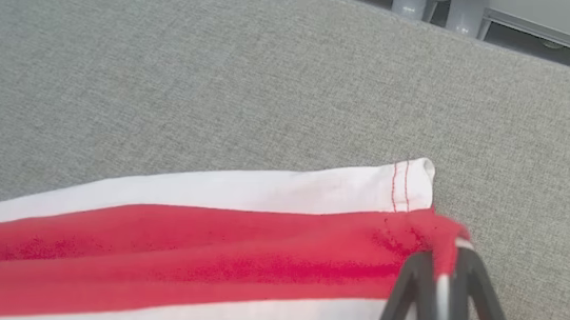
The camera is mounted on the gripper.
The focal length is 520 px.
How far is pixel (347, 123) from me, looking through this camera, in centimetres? 24.3 centimetres
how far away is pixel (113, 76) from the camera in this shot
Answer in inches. 11.1 inches
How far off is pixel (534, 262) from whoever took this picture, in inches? 7.5 inches
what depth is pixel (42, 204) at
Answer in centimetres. 23.6 centimetres
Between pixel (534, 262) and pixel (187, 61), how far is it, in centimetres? 18.9 centimetres
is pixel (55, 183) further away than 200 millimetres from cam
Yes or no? Yes
